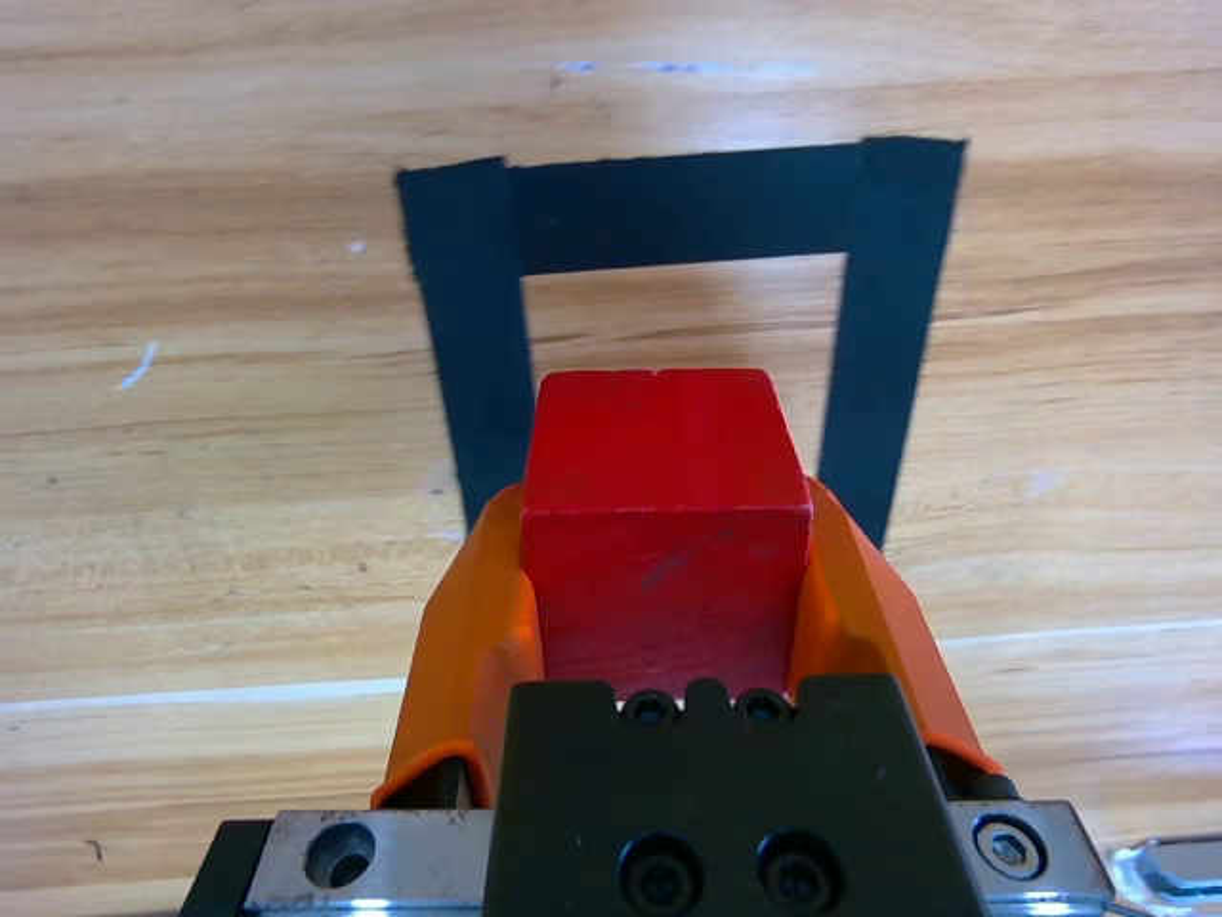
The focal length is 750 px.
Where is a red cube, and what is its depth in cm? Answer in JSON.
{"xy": [669, 501], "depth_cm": 10.3}
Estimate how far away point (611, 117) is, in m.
0.129
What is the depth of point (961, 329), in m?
0.155
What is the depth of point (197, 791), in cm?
22.7
